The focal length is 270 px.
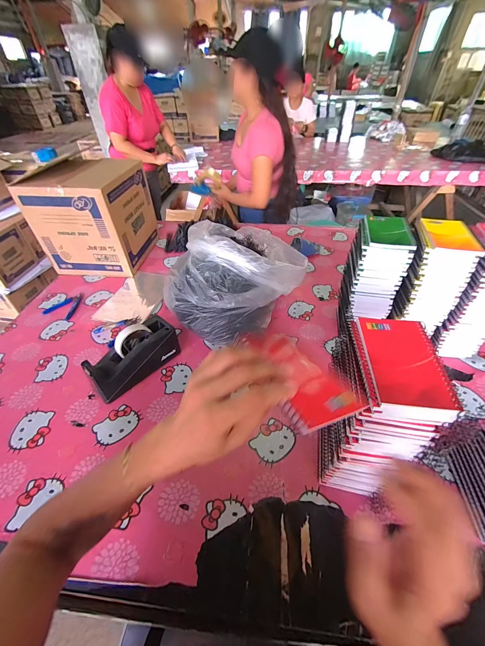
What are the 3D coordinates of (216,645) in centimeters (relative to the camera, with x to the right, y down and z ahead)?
(-4.3, 53.5, 44.0)

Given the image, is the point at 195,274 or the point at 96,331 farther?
the point at 96,331

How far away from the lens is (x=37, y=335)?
2.498 feet

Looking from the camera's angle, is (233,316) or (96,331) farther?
(96,331)

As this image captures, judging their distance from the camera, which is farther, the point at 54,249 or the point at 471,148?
the point at 471,148

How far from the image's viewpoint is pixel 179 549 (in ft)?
1.340

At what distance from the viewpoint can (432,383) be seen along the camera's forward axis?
0.935ft

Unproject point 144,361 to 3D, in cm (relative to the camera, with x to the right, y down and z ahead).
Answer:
(-22.3, 8.8, 60.3)

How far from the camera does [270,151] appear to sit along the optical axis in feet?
3.760

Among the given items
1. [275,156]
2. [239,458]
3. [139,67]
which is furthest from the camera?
[139,67]

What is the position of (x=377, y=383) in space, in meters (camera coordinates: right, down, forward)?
(0.146, 0.066, 0.289)

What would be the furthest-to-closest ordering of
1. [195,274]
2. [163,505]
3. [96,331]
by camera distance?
[96,331], [195,274], [163,505]

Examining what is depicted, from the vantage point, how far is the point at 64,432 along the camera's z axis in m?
0.545

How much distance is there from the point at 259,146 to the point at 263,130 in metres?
0.059

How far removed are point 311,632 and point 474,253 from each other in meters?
0.640

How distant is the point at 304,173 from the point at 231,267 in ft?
5.649

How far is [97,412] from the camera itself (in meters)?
0.573

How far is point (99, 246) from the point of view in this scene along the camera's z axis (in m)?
0.868

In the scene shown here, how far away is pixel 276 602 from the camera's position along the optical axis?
36.8 centimetres

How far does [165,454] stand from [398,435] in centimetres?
26.3

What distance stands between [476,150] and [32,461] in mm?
3013

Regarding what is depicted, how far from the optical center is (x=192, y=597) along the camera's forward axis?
1.224ft

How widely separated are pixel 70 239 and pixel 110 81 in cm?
166.7
